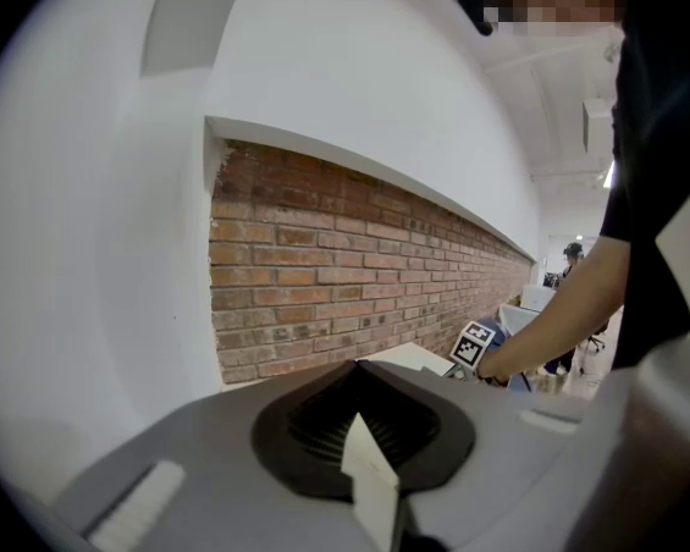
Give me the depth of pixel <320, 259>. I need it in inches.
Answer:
around 22.5 in
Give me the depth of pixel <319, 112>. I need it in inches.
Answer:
around 13.7 in
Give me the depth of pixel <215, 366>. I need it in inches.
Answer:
around 16.7 in
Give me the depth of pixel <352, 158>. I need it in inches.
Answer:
around 17.6 in
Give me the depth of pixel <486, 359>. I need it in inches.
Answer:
around 12.5 in
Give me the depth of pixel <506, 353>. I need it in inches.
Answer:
around 11.3 in
